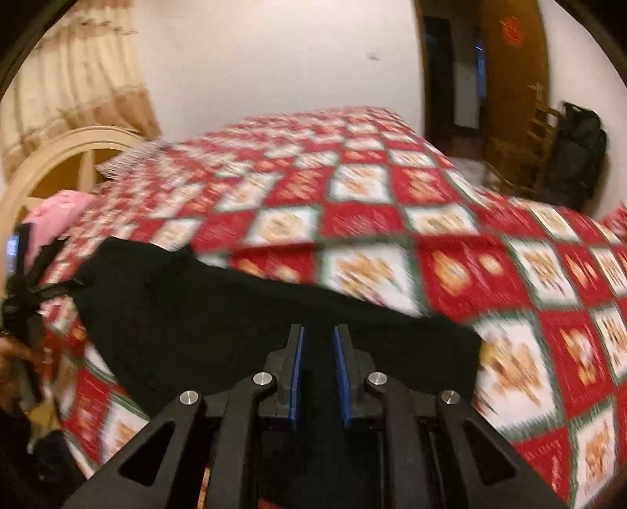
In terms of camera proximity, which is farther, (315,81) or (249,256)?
(315,81)

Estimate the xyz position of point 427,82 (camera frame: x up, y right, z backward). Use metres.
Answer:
(1.745, 1.034, -1.550)

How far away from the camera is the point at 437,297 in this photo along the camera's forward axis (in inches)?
6.92

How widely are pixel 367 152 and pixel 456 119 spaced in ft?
12.899

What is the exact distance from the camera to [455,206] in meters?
0.264

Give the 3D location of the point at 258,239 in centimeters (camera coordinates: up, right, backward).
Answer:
(3.7, -6.8, -28.0)

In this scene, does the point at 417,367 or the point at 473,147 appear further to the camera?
the point at 473,147

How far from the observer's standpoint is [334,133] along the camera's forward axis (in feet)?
2.060

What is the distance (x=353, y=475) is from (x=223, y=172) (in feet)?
1.900

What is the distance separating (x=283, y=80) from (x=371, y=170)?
1973 millimetres

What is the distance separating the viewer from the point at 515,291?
0.148m

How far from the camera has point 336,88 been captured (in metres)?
1.682

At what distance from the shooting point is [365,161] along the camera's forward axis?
420 mm

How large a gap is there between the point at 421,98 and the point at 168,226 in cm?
237.2

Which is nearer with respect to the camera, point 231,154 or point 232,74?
point 231,154

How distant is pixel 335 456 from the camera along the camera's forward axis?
86 mm

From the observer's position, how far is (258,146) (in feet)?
2.088

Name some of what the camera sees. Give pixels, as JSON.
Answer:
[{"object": "pants", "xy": [235, 322]}, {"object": "cream arched headboard", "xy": [58, 157]}]
